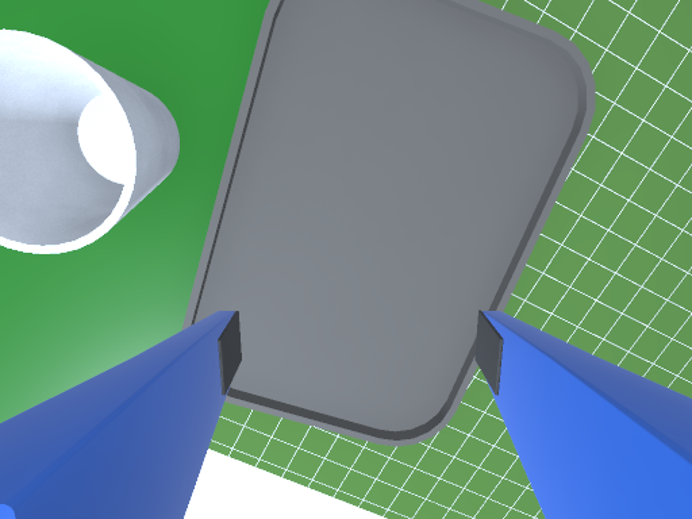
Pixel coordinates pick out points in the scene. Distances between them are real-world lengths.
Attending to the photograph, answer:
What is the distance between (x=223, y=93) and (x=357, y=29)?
0.069m

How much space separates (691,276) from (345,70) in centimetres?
21.6

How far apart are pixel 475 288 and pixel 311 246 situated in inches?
3.53

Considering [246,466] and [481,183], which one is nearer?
[481,183]

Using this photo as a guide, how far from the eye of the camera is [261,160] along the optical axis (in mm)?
226

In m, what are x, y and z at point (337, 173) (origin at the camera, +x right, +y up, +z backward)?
(-0.004, 0.042, -0.229)

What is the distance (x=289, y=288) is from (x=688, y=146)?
0.705ft

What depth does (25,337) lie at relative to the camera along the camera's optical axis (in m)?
0.255

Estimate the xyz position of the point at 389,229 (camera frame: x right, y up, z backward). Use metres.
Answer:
(0.022, 0.016, -0.238)

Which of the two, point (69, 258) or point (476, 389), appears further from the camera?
point (476, 389)

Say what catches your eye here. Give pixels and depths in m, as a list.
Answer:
- tray [384,203]: 0.234 m
- cup [73,146]: 0.218 m

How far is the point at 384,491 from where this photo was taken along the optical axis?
0.962 ft

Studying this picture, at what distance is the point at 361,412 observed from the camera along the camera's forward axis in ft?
0.884

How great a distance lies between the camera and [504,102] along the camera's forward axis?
221mm

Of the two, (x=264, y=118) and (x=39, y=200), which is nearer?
(x=39, y=200)

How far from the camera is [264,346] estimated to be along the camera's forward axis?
256 mm

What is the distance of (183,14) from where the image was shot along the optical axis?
0.688 feet

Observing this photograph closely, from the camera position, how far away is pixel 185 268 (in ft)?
0.804
